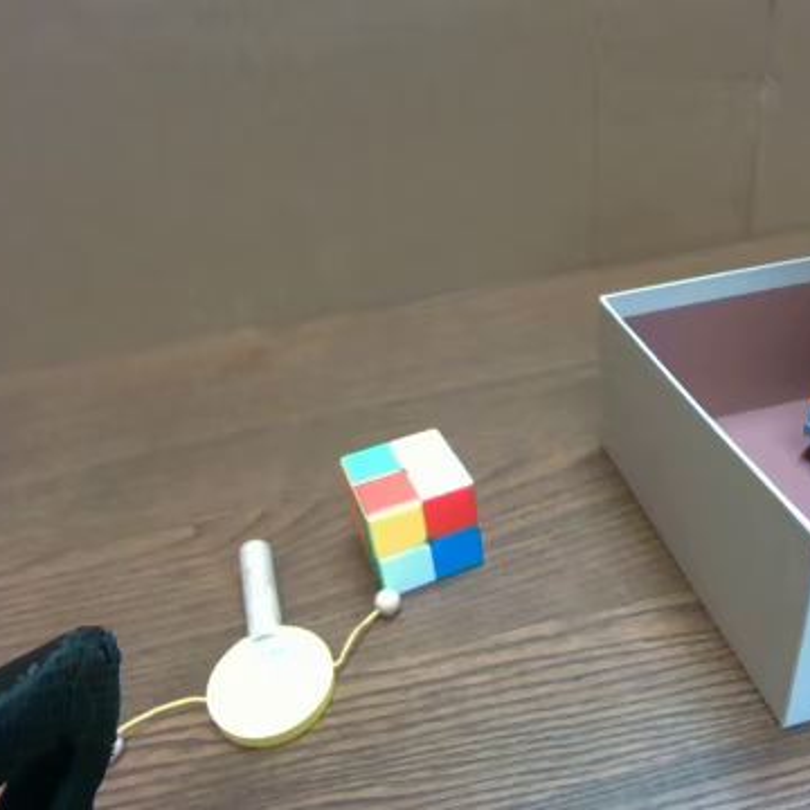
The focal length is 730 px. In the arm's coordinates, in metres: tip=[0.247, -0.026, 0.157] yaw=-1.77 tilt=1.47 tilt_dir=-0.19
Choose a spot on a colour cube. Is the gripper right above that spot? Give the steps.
Colour cube: pixel (410, 482)
Spot straight below the gripper: below the image
Gap right in the image ≈ -0.040 m
Gap up in the image ≈ 0.195 m
Image right, in the arm's axes = (cos(yaw), sin(yaw)) = (cos(-1.77), sin(-1.77)) = (-0.198, -0.980)
Image up, in the arm's axes = (-sin(yaw), cos(yaw)) = (0.980, -0.198)
Move = gap right · image right + gap up · image up = -0.040 · (-0.198, -0.980) + 0.195 · (0.980, -0.198) = (0.199, 0.001) m
Target = tip + move = (0.247, -0.026) + (0.199, 0.001) = (0.446, -0.025) m
Length of the move = √(0.199² + 0.001²) = 0.199 m
Lined up (within 0.02 m)? 0.199 ≥ 0.02, so no
